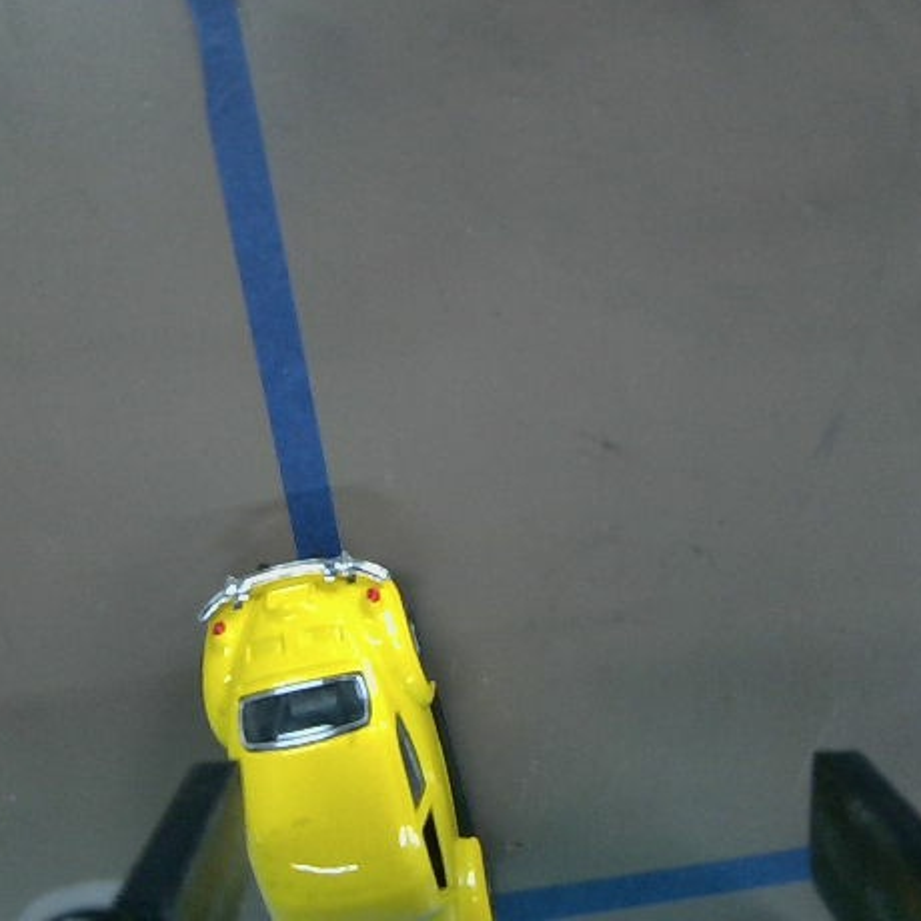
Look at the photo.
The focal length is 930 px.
- Is the fingertip distance to the yellow beetle car shorter than 2 centimetres? Format: JSON
- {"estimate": false}
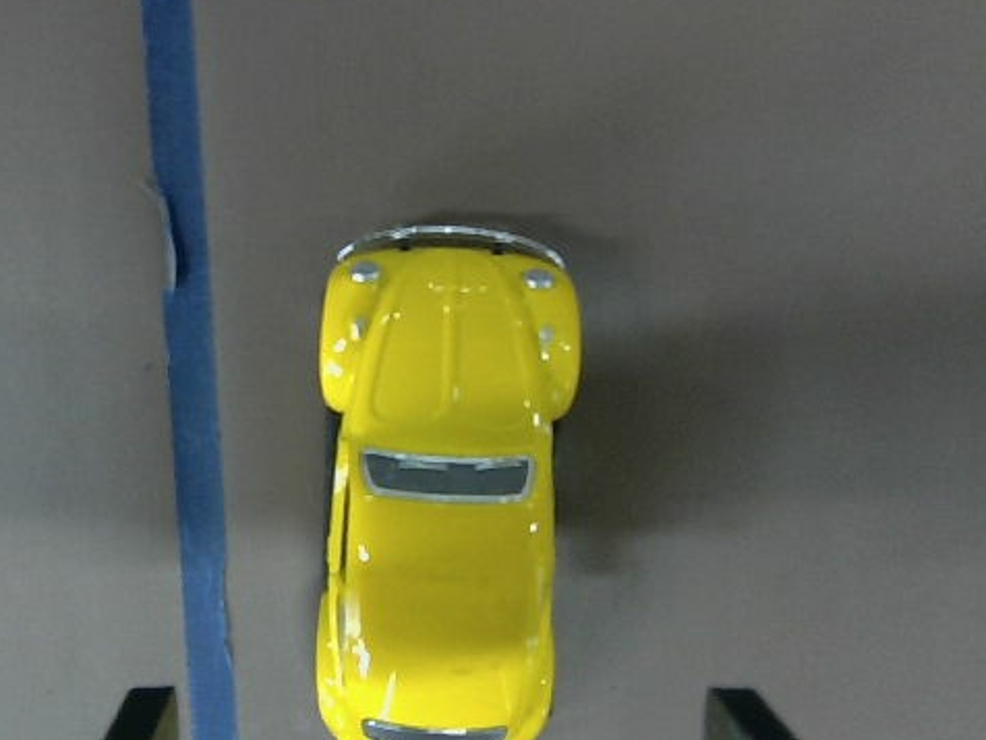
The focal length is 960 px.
- Is the fingertip distance to the yellow beetle car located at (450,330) shorter than 12 centimetres? Format: JSON
- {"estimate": true}
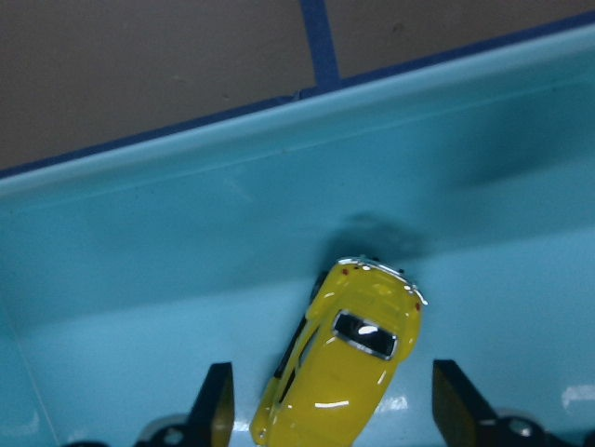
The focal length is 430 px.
- Is the fingertip distance to the bin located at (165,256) shorter than 20 centimetres? Format: JSON
- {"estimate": true}
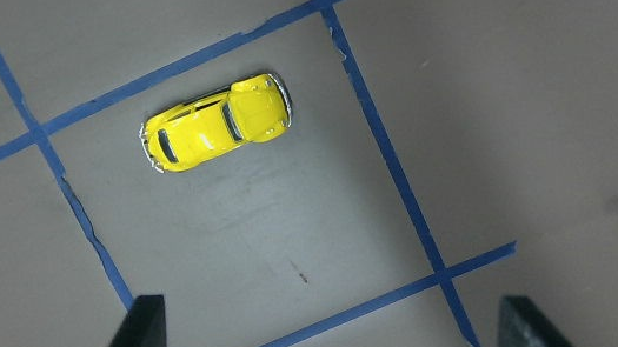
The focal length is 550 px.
- Is the fingertip distance to the yellow beetle car shorter than 10 centimetres? Format: JSON
- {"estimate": false}
